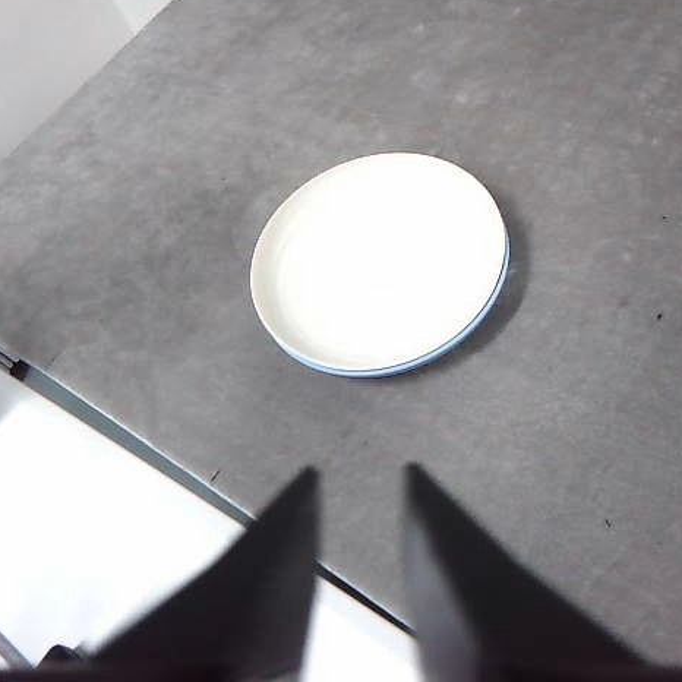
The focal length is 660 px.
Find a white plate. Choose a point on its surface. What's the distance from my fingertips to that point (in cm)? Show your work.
Where the fingertips would meet: at (363, 487), depth: about 12.3 cm
White plate: at (378, 268), depth: about 52.8 cm
Forward = object depth - fingertip depth = 52.8 - 12.3 = 40.5 cm
Right of the fingertips: about 1.5 cm
Down from the fingertips: about -7.8 cm
Straight-line distance = sqrt(forward^2 + right^2 + down^2) = sqrt(40.5^2 + 1.5^2 + (-7.8)^2) = 41.3 cm
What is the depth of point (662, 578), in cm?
36.1
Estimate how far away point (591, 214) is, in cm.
50.7
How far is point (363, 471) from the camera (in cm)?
44.8
